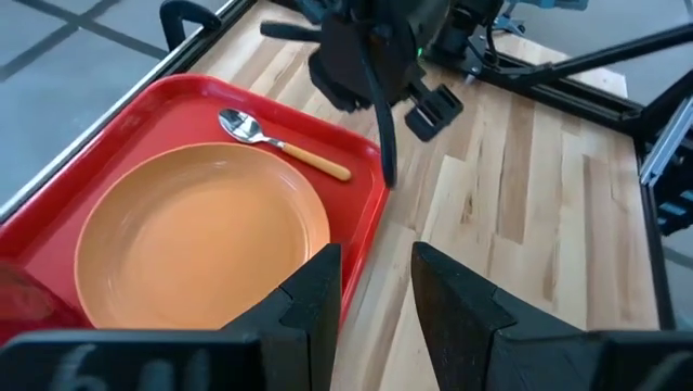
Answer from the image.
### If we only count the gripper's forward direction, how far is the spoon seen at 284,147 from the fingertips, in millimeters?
372 mm.

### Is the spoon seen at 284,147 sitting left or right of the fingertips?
Left.

